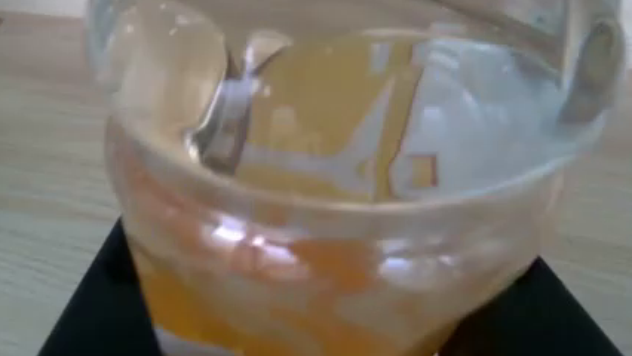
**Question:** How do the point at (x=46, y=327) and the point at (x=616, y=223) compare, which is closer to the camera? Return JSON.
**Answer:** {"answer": "point at (x=46, y=327)"}

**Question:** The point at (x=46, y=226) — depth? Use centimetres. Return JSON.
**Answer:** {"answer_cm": 26.9}

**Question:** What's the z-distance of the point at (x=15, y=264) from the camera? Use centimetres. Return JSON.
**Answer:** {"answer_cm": 24.8}

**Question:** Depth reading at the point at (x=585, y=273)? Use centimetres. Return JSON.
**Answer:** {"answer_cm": 26.2}

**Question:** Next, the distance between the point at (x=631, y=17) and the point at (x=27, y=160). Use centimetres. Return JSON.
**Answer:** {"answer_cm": 46.4}

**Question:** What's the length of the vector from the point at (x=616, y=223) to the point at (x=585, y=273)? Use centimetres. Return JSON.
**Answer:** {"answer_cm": 4.8}

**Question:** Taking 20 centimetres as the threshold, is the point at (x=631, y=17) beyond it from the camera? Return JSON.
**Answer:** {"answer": true}

